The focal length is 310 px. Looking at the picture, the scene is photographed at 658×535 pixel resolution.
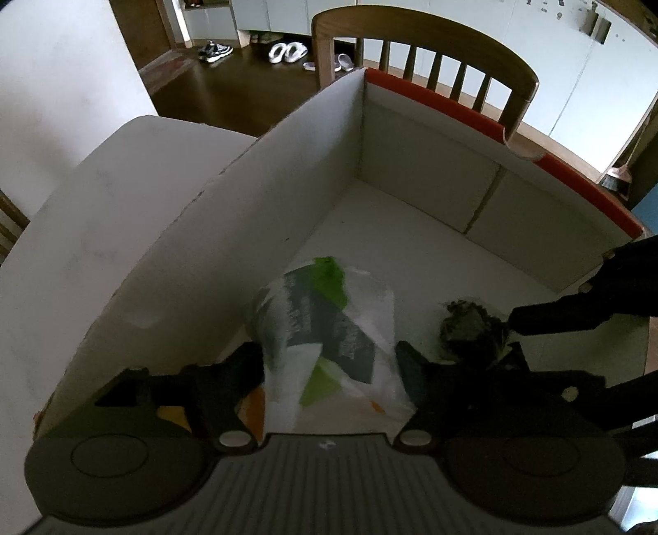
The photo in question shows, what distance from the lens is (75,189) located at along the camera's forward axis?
0.920ft

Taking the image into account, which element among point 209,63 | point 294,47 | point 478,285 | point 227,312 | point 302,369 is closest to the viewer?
point 302,369

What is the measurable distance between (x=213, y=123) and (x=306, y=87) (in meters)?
0.585

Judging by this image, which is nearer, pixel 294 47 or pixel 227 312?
pixel 227 312

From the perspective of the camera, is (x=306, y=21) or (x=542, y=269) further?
(x=306, y=21)

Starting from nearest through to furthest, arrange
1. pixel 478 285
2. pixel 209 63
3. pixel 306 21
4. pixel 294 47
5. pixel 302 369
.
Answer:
pixel 302 369, pixel 478 285, pixel 306 21, pixel 294 47, pixel 209 63

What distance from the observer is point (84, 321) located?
0.210 meters

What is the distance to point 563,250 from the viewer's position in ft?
0.542

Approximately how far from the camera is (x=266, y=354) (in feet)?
0.401

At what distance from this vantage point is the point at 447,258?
221 mm

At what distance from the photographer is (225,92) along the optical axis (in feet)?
5.298

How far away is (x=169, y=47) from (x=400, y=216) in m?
3.078

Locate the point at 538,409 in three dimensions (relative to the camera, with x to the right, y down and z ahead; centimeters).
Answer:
(5.6, 3.5, 6.0)

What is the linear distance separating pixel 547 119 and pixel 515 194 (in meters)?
1.707

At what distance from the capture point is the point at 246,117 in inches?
58.30

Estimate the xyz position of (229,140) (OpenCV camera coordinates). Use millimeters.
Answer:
(-102, -141, 292)

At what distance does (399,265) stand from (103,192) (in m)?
0.322

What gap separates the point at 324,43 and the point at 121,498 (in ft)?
2.227

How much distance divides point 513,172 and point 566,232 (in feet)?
0.184

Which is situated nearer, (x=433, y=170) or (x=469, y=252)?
(x=433, y=170)

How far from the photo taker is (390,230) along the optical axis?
9.13 inches

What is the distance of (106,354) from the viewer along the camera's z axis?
102 mm

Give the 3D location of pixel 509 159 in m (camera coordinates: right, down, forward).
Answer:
(0.106, -0.066, 0.145)
